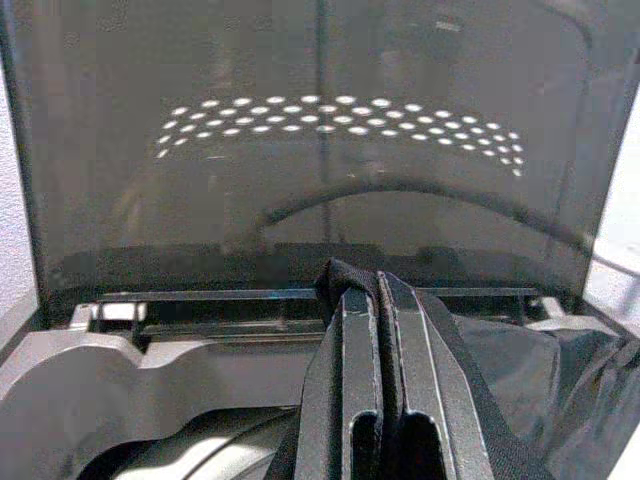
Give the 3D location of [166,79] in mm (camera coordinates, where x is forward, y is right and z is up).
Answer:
(255, -99, 100)

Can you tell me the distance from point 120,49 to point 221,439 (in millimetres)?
301

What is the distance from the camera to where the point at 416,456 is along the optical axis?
66 millimetres

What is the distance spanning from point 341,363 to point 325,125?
0.761ft

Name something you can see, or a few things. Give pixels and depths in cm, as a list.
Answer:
- top-loading washing machine [91,361]: 24.4 cm

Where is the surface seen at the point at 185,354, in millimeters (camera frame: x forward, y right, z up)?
(284, -96, -82)

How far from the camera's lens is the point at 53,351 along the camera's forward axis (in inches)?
9.20

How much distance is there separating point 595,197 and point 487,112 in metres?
0.122

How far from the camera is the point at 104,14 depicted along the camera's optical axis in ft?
0.772

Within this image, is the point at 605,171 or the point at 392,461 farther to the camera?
the point at 605,171

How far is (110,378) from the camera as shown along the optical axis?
0.836ft

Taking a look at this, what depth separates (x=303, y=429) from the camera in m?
0.064

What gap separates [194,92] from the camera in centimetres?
26.1

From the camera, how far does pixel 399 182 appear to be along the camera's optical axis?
0.302 m

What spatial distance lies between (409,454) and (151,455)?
0.314m

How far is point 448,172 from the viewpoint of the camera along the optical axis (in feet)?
0.999

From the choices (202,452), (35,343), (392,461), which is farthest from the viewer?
(202,452)

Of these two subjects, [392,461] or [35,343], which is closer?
[392,461]
